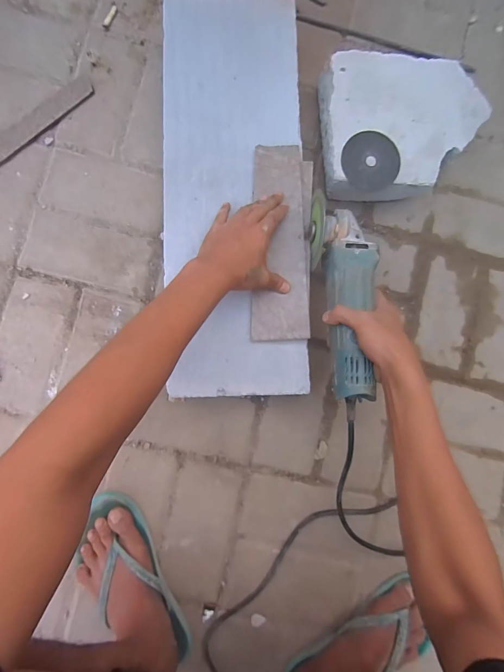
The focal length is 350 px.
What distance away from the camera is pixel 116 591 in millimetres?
465

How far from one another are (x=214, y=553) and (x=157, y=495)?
124 millimetres

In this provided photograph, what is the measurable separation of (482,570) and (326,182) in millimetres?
521

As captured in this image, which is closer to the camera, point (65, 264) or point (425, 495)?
point (425, 495)

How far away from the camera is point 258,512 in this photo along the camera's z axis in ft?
1.755

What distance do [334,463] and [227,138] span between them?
0.511 metres

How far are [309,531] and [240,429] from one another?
18.6 cm

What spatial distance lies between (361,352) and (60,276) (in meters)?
0.460

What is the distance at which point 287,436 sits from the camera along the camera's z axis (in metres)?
0.548

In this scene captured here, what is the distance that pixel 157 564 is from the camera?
0.512m

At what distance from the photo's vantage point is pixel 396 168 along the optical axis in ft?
1.683

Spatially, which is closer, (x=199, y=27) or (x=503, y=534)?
(x=199, y=27)

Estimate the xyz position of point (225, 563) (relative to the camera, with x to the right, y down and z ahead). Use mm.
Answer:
(-40, 345, 525)

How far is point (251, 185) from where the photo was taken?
491mm

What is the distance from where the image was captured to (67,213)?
54.5 centimetres

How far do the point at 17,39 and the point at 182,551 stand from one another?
2.727 feet

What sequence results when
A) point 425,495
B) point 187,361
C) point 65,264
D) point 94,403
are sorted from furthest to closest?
point 65,264 > point 187,361 > point 425,495 > point 94,403

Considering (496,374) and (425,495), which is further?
(496,374)

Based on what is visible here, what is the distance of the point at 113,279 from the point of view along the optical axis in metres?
0.540

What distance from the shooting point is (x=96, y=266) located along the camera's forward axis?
540 millimetres

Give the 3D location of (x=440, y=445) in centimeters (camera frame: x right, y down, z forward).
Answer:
(19.3, 11.3, 35.5)

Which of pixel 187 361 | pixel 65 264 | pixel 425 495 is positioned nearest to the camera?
pixel 425 495

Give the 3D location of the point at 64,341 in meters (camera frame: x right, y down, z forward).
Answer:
(-0.290, 0.008, 0.535)
